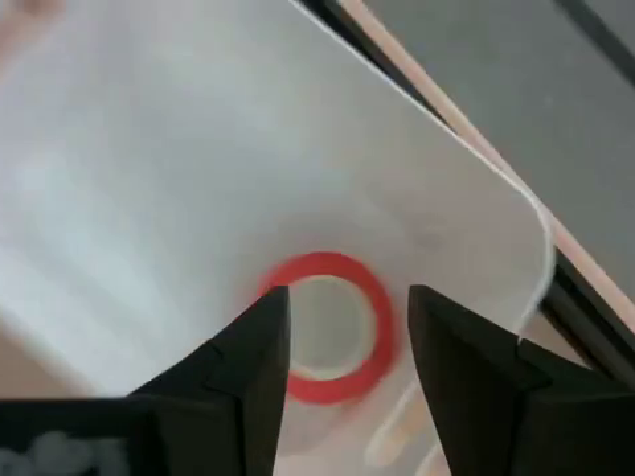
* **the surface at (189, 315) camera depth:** 19.7 centimetres
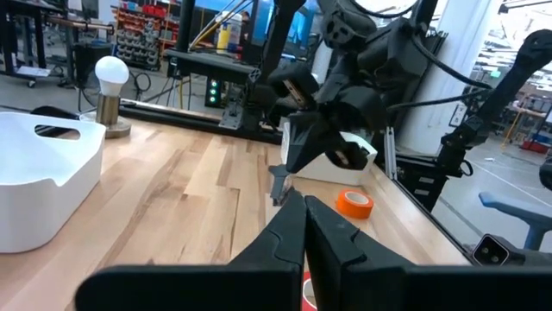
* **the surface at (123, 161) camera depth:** 49.4 centimetres
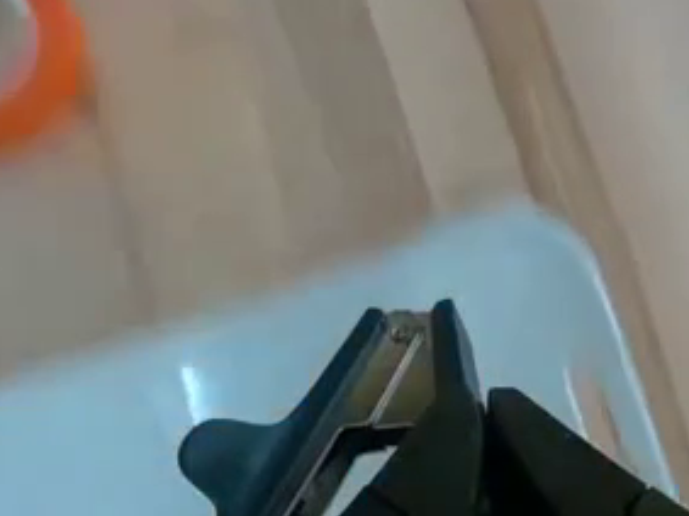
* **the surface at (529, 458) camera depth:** 8.1 centimetres
